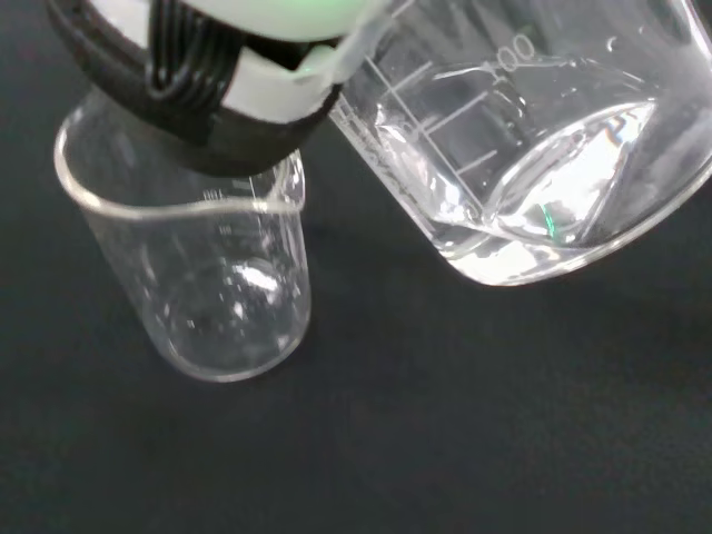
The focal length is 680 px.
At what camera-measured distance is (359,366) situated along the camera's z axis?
26.3 cm

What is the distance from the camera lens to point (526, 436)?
0.244 metres

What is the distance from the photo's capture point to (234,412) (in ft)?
0.830

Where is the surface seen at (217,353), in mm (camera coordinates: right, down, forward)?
(-55, 33, 263)

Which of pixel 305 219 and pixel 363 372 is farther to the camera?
pixel 305 219

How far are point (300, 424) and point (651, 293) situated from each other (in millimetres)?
151

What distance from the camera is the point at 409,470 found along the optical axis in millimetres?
238

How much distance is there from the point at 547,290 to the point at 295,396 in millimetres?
112

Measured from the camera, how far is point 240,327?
0.874ft

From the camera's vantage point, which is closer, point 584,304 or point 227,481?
point 227,481

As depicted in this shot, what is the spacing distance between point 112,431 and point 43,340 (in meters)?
0.053

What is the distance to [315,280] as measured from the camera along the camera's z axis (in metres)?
0.288

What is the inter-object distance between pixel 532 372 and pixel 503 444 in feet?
0.105

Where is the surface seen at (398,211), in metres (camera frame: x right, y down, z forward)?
(0.018, -0.026, 0.309)

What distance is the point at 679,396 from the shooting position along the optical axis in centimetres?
25.2

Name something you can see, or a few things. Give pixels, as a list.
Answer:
- upright beaker (206, 279)
- tilted beaker (534, 145)

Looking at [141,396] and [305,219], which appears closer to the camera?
[141,396]

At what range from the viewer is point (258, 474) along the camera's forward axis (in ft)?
0.783
